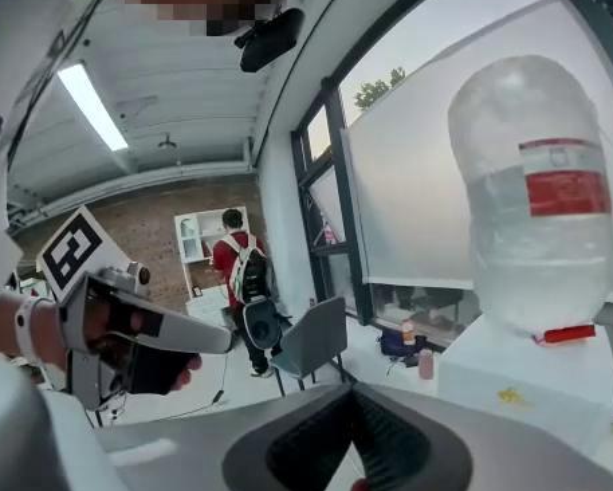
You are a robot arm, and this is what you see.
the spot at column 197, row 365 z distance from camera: 0.170 metres
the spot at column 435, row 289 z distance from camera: 0.985 metres
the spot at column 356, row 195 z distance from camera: 1.553 metres
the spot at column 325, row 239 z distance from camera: 2.289 metres
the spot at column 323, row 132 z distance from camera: 1.960 metres
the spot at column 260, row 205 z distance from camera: 3.299 metres
